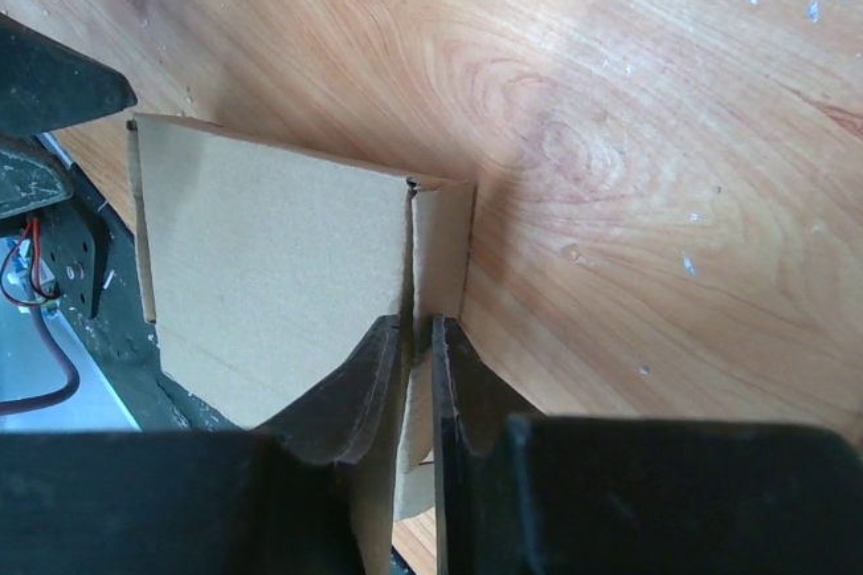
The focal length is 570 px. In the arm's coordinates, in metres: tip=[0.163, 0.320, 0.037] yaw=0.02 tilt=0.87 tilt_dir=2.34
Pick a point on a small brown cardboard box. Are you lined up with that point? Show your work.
Small brown cardboard box: at (298, 243)
Spot straight below the gripper: (451, 304)
Gap right in the picture ≈ -0.034 m
Gap up in the picture ≈ 0.020 m
Picture right, in the arm's axes = (cos(yaw), sin(yaw)) = (cos(0.02), sin(0.02)) = (1.000, 0.020)
Picture up, in the arm's axes = (-sin(yaw), cos(yaw)) = (-0.020, 1.000)
Move = gap right · picture right + gap up · picture up = -0.034 · (1.000, 0.020) + 0.020 · (-0.020, 1.000) = (-0.034, 0.019) m
Goal = tip + move = (0.163, 0.320) + (-0.034, 0.019) = (0.129, 0.339) m
Length of the move = √((-0.034)² + 0.019²) = 0.039 m
Lined up (within 0.02 m)? 0.039 ≥ 0.02, so no
